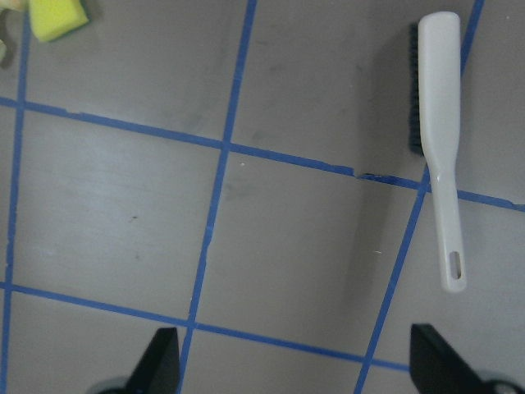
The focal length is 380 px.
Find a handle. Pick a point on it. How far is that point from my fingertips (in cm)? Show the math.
Where the fingertips would meet: pixel (293, 337), depth: about 16.0 cm
Handle: pixel (444, 182), depth: about 38.7 cm
Ahead = object depth - fingertip depth = 38.7 - 16.0 = 22.7 cm
Right of the fingertips: about 17.0 cm
Down from the fingertips: about -7.2 cm
Total distance = sqrt(ahead^2 + right^2 + down^2) = sqrt(22.7^2 + 17.0^2 + (-7.2)^2) = 29.3 cm
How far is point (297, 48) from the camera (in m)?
0.418
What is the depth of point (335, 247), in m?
0.469
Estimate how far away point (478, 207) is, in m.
0.452
